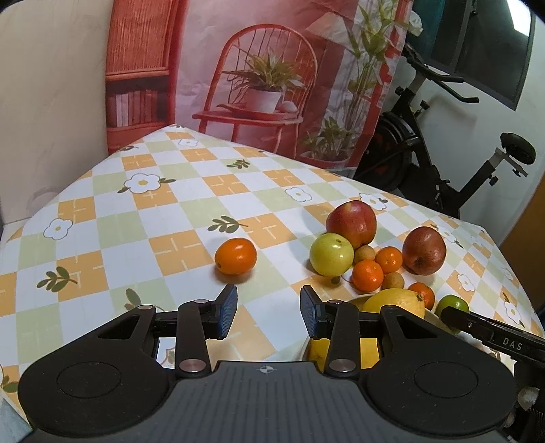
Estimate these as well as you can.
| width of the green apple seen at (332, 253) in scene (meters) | 0.046 |
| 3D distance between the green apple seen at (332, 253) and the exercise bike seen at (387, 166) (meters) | 1.226 |
